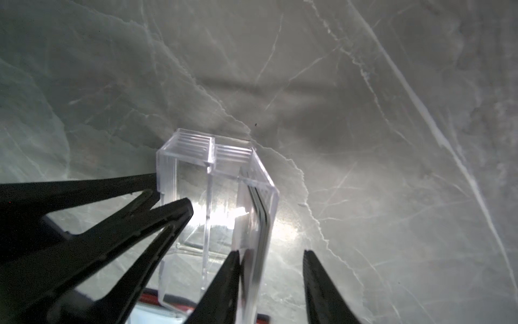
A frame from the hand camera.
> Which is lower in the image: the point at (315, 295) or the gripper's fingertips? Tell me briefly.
In the image, the point at (315, 295) appears lower than the gripper's fingertips.
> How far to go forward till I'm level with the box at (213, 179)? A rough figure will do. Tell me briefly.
Roughly 61 mm.
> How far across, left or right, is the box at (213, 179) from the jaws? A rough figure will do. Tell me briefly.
44 mm to the left, more or less.
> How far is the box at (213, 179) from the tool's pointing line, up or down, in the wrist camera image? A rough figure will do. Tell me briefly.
Go 7 mm up.
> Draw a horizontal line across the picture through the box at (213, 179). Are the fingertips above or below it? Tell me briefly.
The fingertips appear below the box at (213, 179) in the picture.
